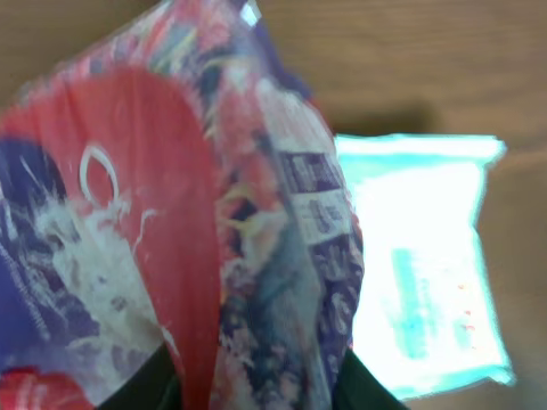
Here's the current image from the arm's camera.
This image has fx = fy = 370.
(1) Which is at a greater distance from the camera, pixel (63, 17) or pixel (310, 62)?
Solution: pixel (310, 62)
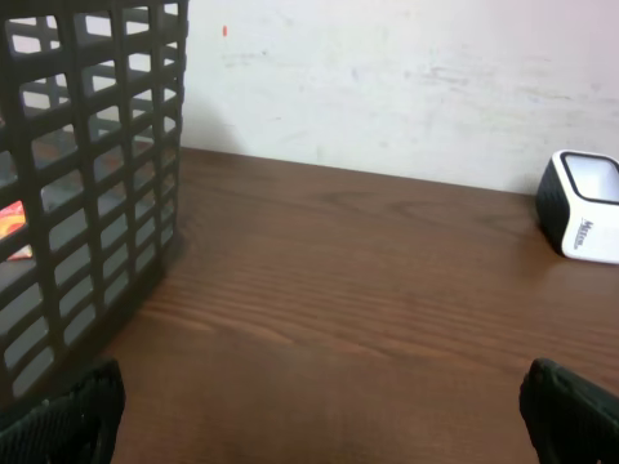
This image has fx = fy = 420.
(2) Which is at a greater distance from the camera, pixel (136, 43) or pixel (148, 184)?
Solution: pixel (148, 184)
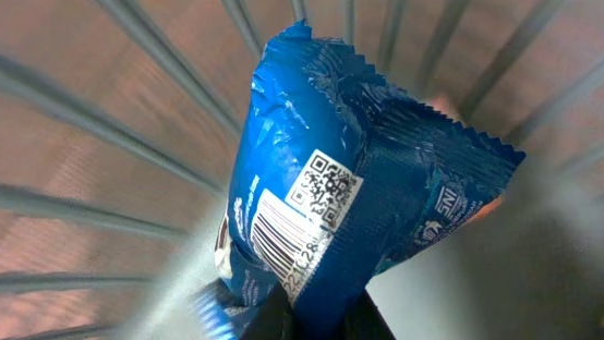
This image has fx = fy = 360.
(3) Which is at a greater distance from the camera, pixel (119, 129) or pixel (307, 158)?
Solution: pixel (119, 129)
